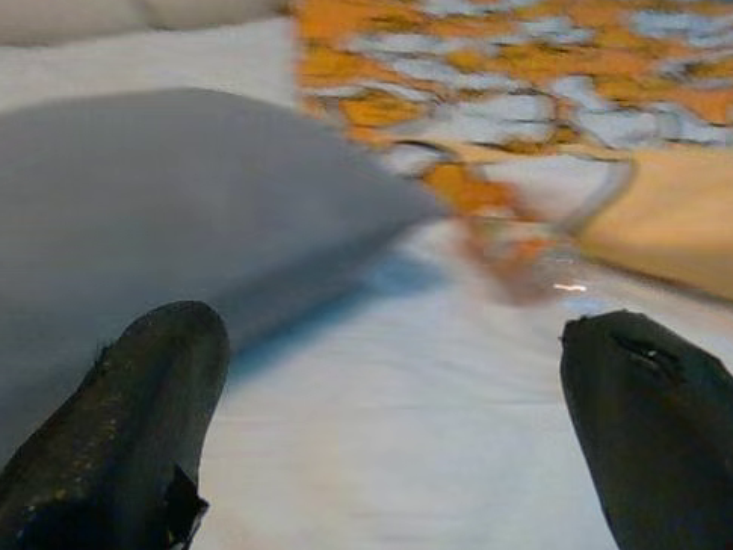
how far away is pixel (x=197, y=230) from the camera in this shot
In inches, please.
about 12.1 in
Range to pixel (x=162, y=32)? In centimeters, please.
about 102.6 cm
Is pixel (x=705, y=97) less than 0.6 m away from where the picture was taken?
no
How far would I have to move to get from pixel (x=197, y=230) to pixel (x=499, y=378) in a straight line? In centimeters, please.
about 19.3 cm
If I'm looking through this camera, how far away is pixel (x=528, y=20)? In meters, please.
about 1.068 m
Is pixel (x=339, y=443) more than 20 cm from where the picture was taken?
yes
